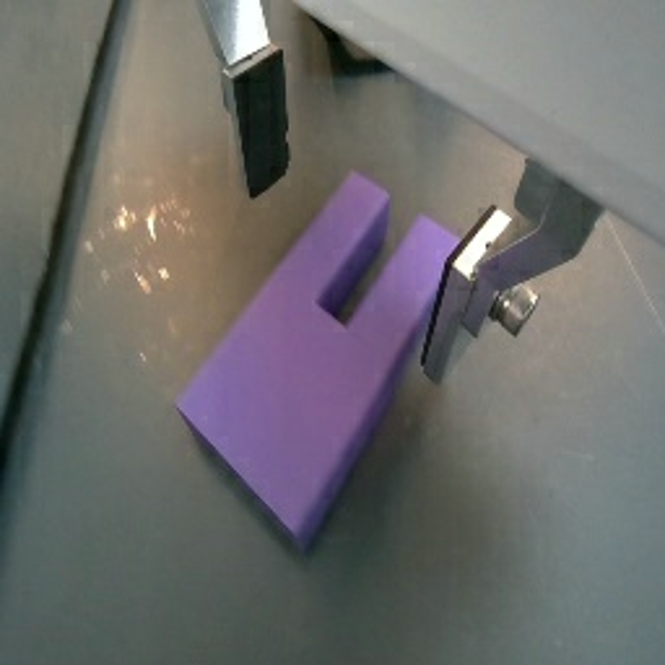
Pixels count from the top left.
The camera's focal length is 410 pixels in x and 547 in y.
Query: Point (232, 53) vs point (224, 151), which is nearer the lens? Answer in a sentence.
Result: Weighing point (232, 53) against point (224, 151) for camera distance, the nearer is point (232, 53).
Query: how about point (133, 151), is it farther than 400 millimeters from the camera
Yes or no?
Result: no
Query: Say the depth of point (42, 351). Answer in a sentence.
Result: Seen from the camera, point (42, 351) lies at a depth of 164 millimeters.
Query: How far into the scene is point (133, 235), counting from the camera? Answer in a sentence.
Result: The distance from the camera to point (133, 235) is 188 millimeters.
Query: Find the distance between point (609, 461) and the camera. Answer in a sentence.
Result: Point (609, 461) has a depth from the camera of 138 millimeters.
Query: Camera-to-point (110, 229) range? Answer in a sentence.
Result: Point (110, 229) has a depth from the camera of 190 millimeters.
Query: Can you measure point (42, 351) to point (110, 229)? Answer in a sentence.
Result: The distance separating point (42, 351) and point (110, 229) is roughly 52 millimeters.
